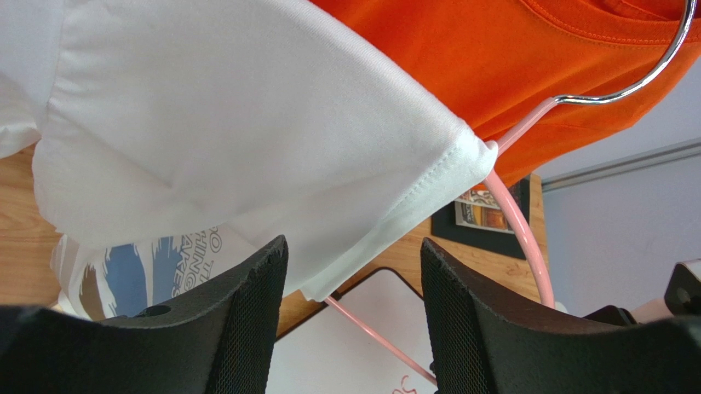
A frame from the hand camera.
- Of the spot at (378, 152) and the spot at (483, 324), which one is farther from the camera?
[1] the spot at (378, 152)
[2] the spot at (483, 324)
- [1]
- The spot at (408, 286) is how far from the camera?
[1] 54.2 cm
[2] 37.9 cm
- [1]
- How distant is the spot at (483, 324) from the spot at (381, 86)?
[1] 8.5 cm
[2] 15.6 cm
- [1]
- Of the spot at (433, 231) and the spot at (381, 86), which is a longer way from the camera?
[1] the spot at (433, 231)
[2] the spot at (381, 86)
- [1]
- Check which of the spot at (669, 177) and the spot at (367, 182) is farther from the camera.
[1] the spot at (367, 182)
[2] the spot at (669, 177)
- [2]
